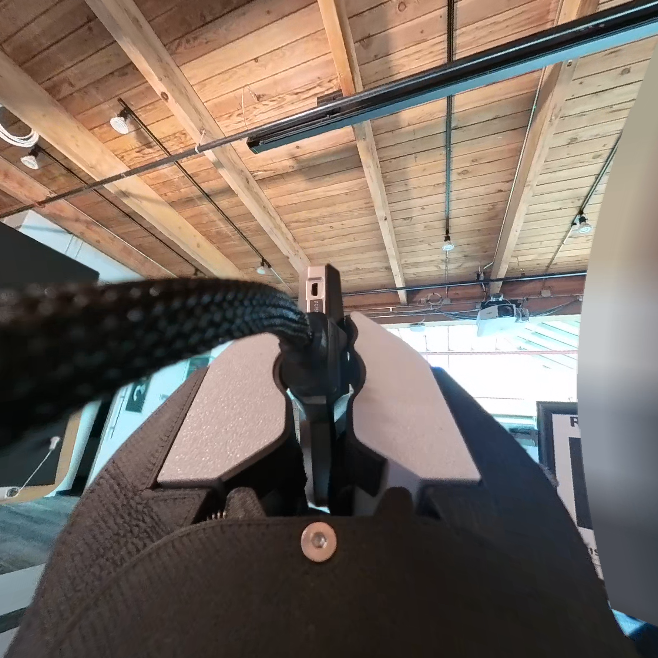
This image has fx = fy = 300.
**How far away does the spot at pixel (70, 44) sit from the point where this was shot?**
~2.12 m

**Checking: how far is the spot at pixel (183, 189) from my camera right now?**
~3.30 m

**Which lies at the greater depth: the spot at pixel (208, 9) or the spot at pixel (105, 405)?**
The spot at pixel (105, 405)

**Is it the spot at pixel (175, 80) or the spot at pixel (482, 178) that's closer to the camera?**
The spot at pixel (175, 80)

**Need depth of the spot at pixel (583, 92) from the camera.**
~2.16 m

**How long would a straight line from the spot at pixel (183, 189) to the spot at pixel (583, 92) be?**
~3.56 m

